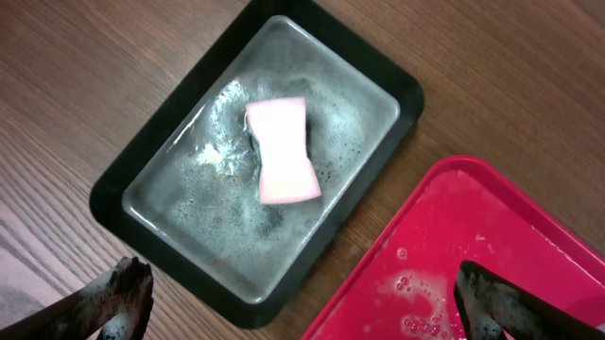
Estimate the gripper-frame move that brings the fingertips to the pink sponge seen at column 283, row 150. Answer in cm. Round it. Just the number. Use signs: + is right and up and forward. (-2, -3, 18)
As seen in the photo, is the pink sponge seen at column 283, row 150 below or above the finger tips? above
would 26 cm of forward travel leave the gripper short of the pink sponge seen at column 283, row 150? nope
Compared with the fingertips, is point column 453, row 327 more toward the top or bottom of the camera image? bottom
